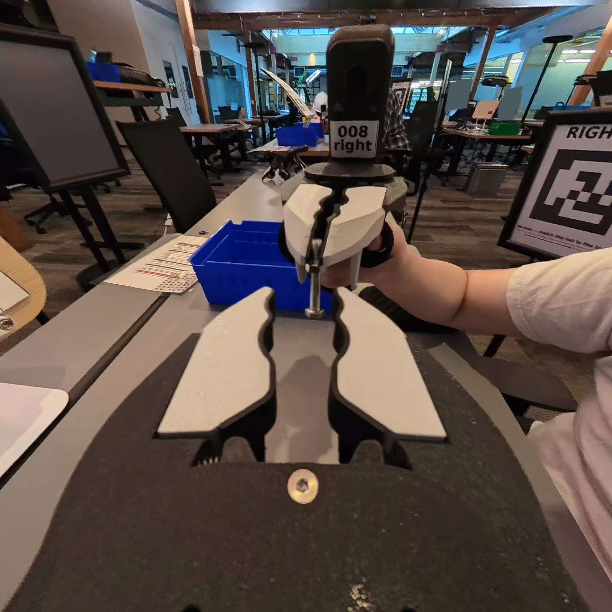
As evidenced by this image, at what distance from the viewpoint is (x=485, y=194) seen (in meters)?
3.71

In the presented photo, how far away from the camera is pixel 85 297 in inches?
20.80

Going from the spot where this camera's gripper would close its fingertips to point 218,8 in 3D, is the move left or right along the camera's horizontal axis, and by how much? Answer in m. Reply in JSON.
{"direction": "left", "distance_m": 1.560}

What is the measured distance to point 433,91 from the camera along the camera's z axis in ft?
16.26

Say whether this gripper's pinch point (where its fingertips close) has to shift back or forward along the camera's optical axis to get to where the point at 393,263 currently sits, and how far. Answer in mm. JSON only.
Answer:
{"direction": "forward", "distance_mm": 164}

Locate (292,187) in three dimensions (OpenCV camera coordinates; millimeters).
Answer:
(-10, -87, 189)

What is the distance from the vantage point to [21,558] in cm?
22.4

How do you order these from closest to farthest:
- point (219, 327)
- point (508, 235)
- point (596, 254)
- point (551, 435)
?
point (219, 327) < point (596, 254) < point (551, 435) < point (508, 235)

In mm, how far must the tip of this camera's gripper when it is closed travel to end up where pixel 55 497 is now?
342

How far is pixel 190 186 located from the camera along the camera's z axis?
1.26 metres

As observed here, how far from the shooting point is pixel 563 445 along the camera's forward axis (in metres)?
0.32

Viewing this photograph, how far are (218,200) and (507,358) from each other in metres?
3.62

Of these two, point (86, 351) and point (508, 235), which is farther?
point (508, 235)

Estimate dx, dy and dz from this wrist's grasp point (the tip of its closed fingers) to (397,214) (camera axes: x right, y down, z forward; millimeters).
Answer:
(135, -125, 229)

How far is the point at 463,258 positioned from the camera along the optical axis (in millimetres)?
2218

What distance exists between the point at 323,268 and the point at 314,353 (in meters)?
0.30

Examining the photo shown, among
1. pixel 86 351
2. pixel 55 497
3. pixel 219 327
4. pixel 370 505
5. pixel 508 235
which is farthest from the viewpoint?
pixel 508 235

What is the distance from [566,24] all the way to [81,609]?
330.83 inches

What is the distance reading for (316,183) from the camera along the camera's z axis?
20.3cm

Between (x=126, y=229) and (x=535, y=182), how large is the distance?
10.709 feet

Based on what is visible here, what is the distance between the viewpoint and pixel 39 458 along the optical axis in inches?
11.30

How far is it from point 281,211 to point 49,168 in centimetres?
69.3

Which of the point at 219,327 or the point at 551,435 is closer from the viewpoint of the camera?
the point at 219,327

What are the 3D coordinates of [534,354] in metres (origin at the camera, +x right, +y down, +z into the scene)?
(1.223, 0.262, 1.375)

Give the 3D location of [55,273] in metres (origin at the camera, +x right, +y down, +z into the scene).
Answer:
(-1.923, -0.249, 1.974)

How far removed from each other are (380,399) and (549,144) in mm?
833
